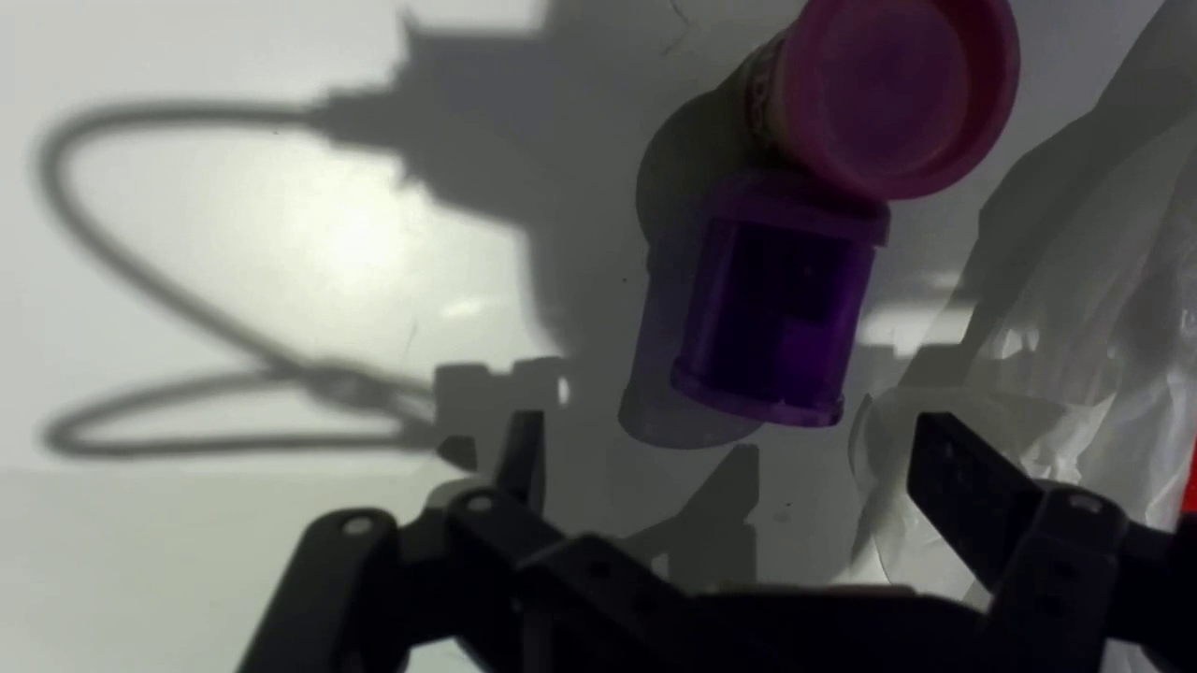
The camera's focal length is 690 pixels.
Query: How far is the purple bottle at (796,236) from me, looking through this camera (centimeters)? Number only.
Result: 16.1
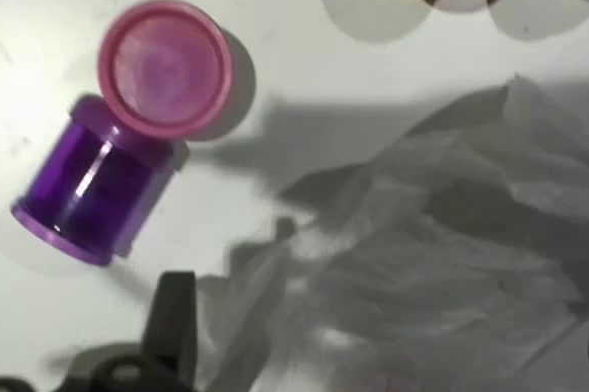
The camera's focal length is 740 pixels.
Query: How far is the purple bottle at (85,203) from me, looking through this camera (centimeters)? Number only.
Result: 29.4
